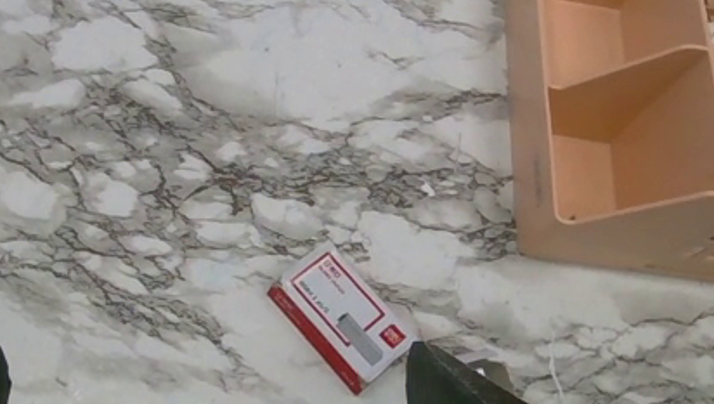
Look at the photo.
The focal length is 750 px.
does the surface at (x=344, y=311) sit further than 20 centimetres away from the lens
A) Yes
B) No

A

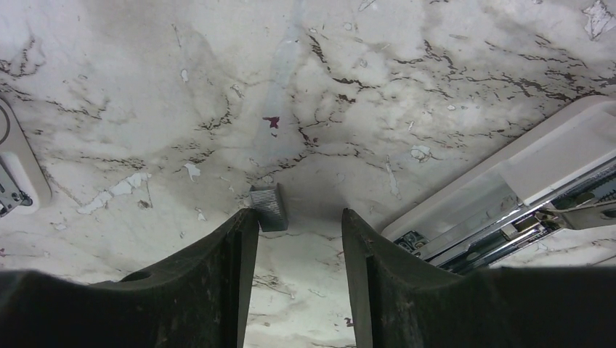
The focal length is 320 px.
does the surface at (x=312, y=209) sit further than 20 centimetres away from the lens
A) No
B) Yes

A

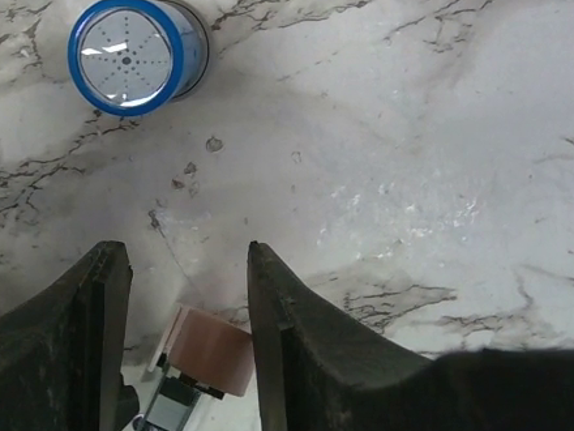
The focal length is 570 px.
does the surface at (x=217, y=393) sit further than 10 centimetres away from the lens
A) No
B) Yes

B

